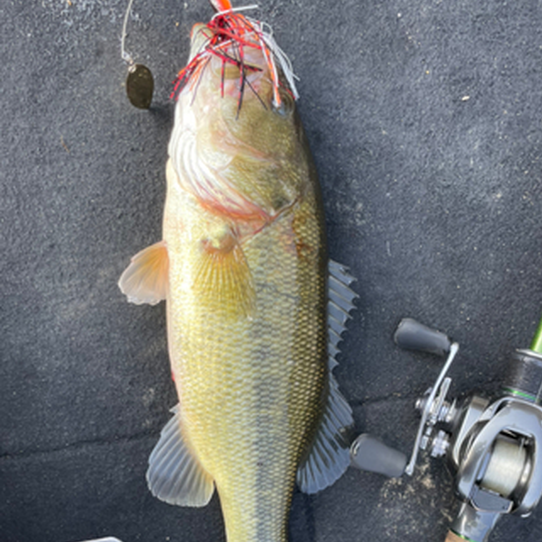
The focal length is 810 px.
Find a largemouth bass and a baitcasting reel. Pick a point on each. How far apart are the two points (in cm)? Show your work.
Largemouth bass: at (248, 336), depth: about 43.5 cm
Baitcasting reel: at (476, 436), depth: about 43.0 cm
Difference across the image: about 13.3 cm
Depth difference = 43.5 - 43.0 = 0.5 cm
Distance = sqrt(difference across the image^2 + depth difference^2) = sqrt(13.3^2 + 0.5^2) = 13.3 cm
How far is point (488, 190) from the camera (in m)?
0.513
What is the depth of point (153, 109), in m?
0.488
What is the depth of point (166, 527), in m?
0.505
